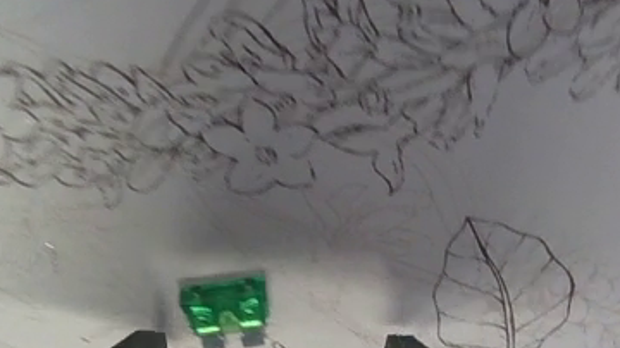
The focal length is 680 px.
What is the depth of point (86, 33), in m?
0.116
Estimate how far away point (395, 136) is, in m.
0.132
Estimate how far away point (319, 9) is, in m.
0.117
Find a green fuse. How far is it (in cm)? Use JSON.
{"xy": [228, 305], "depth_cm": 15.0}
